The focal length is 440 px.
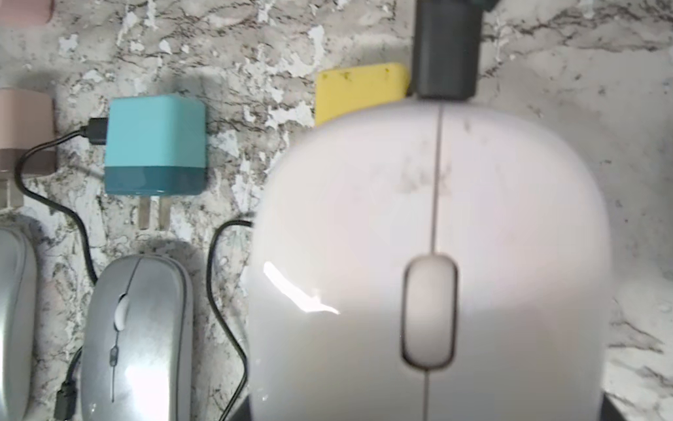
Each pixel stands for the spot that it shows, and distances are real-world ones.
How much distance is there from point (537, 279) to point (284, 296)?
38mm

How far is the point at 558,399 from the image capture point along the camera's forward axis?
0.064 metres

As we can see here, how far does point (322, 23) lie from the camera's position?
0.207 m

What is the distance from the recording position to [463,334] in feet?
0.209

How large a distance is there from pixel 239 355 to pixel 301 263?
0.183 metres

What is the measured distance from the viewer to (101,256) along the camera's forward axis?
0.908 feet

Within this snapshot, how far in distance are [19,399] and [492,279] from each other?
1.029ft

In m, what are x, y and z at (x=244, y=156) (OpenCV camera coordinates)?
(-0.044, -0.026, 0.231)

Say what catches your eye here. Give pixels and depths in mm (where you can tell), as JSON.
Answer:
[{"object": "white wireless mouse", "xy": [428, 309], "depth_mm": 64}, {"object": "black plug", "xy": [447, 50]}]

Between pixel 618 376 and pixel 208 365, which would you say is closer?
pixel 618 376

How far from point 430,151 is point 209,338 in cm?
20.7

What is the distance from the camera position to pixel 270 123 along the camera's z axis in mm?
223

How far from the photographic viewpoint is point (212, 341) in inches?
9.65

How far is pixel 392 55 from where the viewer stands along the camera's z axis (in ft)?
0.634

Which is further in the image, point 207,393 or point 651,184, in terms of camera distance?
point 207,393

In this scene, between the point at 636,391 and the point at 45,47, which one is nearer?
the point at 636,391

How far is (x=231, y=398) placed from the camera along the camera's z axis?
0.773ft

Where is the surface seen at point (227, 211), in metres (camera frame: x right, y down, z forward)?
(-0.053, -0.001, 0.237)
